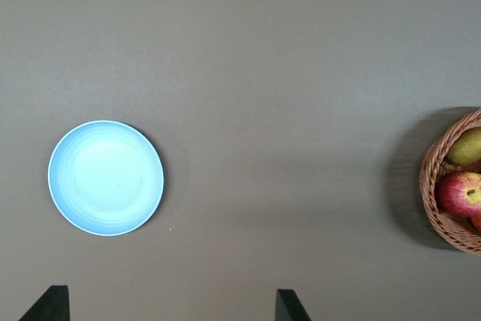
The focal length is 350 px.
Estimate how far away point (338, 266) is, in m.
0.632
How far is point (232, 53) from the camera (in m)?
0.583
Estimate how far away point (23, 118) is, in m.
0.608
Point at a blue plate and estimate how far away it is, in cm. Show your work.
Position in the image: (106, 179)
Edge pixels: (48, 178), (164, 178)
Apparent size = 164 - 48 = 116 px
Real size ~ 19.9 cm
Distance = focal length * real size / apparent size = 350 * 19.9 / 116 = 60.0 cm
